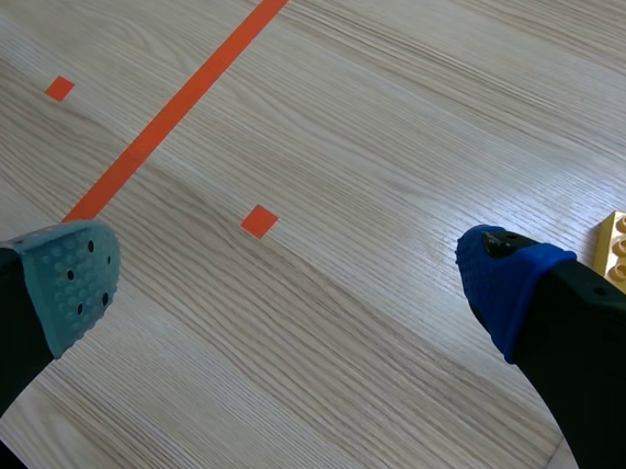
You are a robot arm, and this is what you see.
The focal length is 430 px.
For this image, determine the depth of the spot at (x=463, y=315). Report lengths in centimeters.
27.0cm.
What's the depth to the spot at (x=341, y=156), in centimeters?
31.5cm.
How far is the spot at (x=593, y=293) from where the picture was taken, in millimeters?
74mm.
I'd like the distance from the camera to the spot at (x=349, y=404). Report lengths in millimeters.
262mm.
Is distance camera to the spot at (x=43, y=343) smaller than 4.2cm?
No.
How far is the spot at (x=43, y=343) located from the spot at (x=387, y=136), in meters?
0.268m.
